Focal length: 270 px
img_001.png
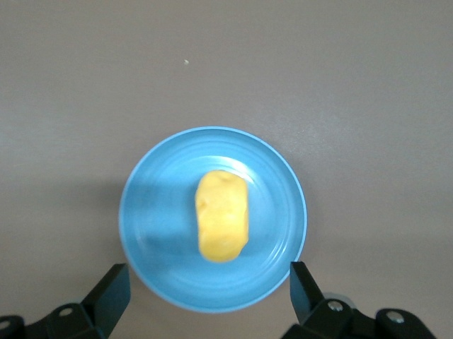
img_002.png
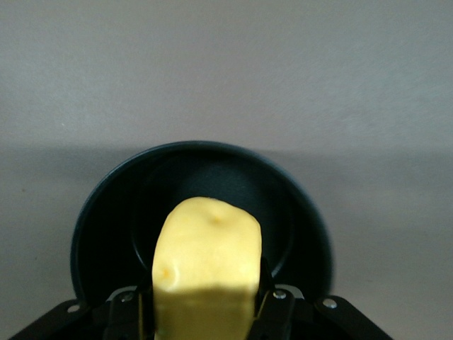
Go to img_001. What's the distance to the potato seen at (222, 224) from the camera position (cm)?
25.1 cm
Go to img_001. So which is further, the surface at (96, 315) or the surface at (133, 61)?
The surface at (133, 61)
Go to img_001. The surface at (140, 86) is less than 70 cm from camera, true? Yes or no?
Yes
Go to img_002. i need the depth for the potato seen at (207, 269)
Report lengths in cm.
11.9 cm
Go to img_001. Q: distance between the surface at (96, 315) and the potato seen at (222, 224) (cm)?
14.7 cm
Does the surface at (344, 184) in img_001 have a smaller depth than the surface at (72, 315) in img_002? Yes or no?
No
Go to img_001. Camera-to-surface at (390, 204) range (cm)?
30.9 cm
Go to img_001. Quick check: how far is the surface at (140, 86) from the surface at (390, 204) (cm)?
31.5 cm
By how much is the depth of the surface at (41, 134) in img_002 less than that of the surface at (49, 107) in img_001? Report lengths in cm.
5.9 cm
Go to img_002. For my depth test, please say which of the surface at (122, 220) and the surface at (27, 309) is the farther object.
The surface at (27, 309)
